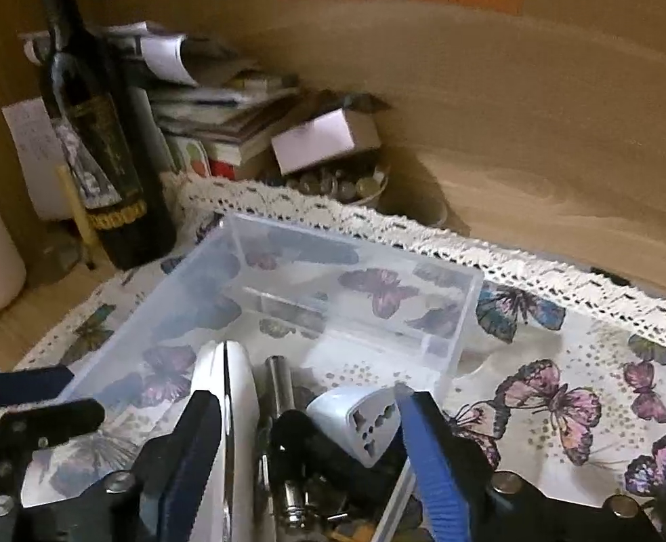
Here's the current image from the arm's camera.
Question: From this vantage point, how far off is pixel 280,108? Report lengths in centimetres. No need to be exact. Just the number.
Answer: 35

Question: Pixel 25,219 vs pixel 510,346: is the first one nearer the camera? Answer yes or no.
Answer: No.

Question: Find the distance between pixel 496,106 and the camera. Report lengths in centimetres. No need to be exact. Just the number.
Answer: 32

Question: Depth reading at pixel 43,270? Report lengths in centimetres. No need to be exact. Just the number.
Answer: 38

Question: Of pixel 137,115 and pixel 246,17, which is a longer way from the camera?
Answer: pixel 246,17

